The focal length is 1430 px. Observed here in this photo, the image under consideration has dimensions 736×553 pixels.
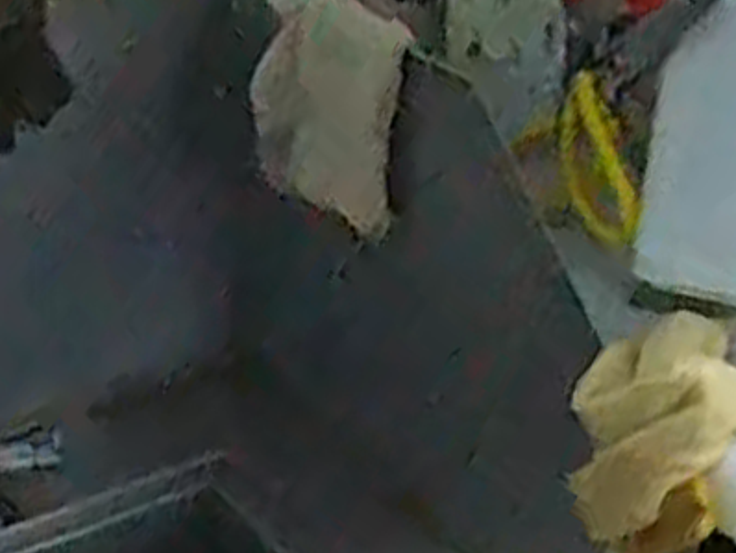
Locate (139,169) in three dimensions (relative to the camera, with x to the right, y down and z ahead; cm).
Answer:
(-16.7, -7.8, 105.5)

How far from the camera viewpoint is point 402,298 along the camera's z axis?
3.159 ft

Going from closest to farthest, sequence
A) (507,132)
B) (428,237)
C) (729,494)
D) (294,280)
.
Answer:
1. (729,494)
2. (507,132)
3. (428,237)
4. (294,280)

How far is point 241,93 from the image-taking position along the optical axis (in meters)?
0.998

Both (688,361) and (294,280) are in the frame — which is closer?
(688,361)

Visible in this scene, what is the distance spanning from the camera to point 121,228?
106.6cm

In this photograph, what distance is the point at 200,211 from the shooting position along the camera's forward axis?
1.041 meters

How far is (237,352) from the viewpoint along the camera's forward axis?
3.529ft

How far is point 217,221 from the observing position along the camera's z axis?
103.7 centimetres

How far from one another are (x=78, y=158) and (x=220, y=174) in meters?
0.111

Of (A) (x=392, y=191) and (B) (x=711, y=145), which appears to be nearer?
(B) (x=711, y=145)

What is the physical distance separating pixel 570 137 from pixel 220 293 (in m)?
0.346

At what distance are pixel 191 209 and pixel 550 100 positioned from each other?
1.092 feet

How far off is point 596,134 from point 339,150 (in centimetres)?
19.6

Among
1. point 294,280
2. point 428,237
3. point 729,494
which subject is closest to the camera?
point 729,494

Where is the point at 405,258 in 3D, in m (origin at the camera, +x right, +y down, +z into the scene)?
(0.025, -0.012, 0.942)

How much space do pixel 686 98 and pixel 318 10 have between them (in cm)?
28.2

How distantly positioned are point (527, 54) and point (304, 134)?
175 mm

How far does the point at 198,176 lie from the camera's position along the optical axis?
1035mm

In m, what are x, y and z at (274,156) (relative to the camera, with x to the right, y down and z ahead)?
(-0.064, -0.083, 0.987)

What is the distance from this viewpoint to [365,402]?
1031 mm

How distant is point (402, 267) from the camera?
0.948 m

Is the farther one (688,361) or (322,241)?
(322,241)
